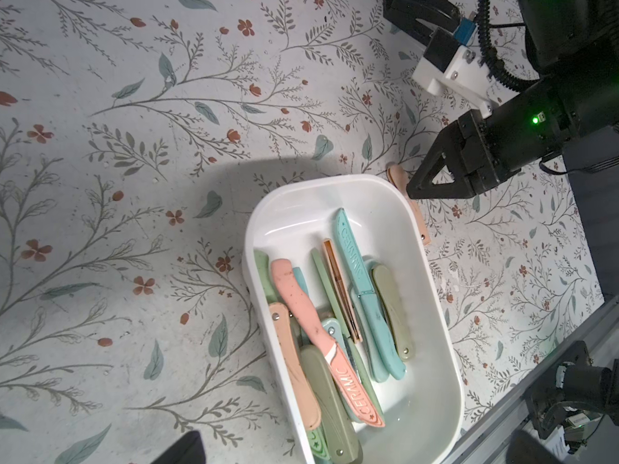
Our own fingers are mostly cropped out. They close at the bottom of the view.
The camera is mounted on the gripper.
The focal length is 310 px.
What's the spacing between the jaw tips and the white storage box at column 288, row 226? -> 22.4 centimeters
